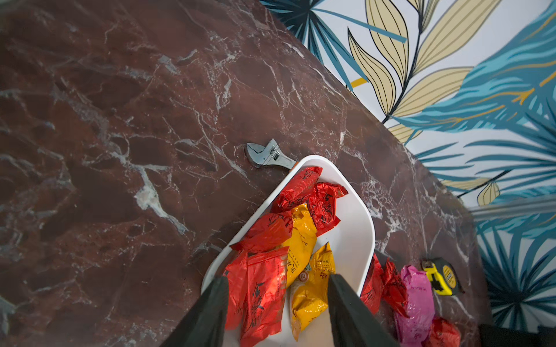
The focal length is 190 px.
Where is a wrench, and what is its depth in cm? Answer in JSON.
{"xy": [268, 154], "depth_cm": 30.2}
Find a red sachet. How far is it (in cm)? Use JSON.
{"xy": [259, 294], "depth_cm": 20.9}
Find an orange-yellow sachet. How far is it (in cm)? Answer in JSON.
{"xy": [312, 288], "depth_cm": 23.8}
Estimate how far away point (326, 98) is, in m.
0.455
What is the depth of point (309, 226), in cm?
28.8
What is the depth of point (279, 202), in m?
0.247
